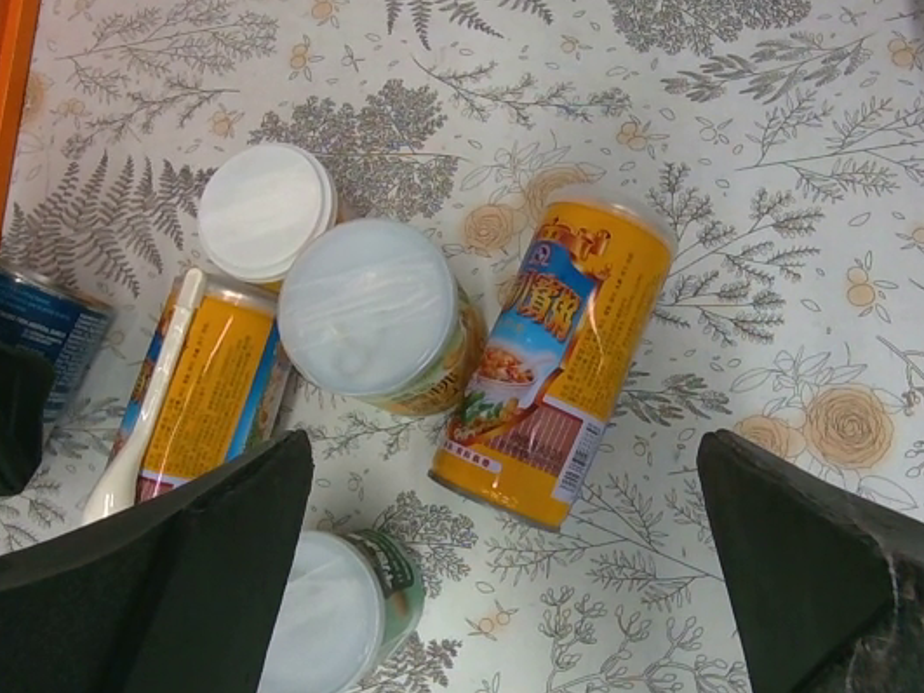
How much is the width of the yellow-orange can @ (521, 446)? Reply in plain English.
I'd estimate 0.059 metres.
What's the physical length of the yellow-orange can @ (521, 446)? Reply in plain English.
0.135 metres.
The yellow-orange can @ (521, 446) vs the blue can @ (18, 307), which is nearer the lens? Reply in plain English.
Closer: the yellow-orange can
